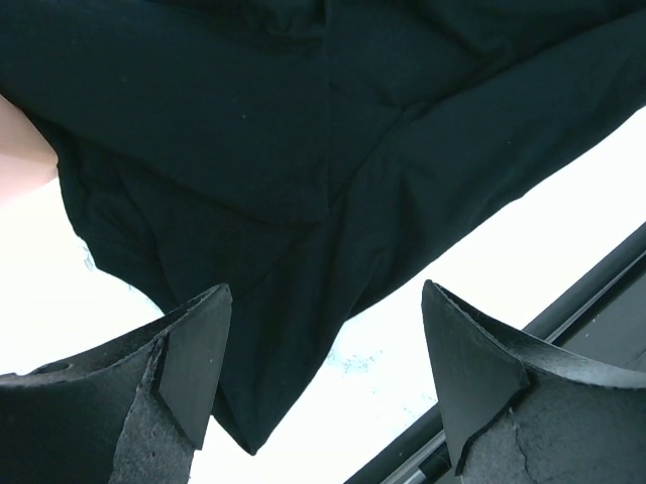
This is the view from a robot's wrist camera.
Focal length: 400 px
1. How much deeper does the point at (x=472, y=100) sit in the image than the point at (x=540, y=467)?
Looks like 0.235 m.
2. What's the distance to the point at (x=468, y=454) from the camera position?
The depth is 0.099 m.
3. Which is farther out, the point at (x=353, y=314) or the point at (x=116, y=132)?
the point at (x=353, y=314)
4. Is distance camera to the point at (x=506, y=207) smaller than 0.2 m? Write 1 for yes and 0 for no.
0
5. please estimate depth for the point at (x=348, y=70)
The depth is 0.302 m.
